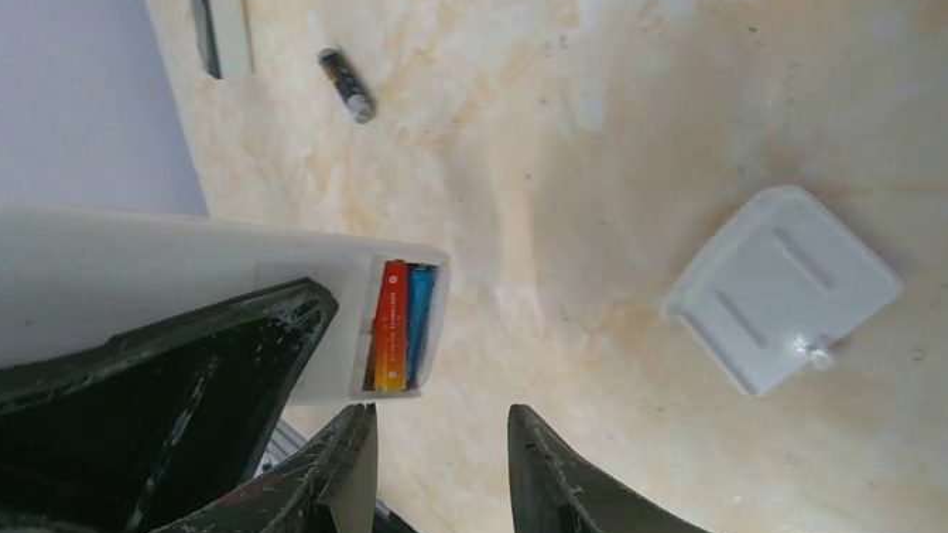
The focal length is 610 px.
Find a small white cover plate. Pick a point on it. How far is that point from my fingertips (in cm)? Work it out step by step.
Where the fingertips would meet: at (438, 415), depth: about 14.9 cm
Small white cover plate: at (786, 280), depth: about 14.5 cm
Forward = object depth - fingertip depth = 14.5 - 14.9 = -0.4 cm
Right of the fingertips: about 8.3 cm
Down from the fingertips: about -3.2 cm
Distance = sqrt(forward^2 + right^2 + down^2) = sqrt((-0.4)^2 + 8.3^2 + (-3.2)^2) = 8.9 cm
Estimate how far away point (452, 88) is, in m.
0.229
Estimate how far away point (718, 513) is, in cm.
18.6
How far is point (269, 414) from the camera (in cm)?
17.4
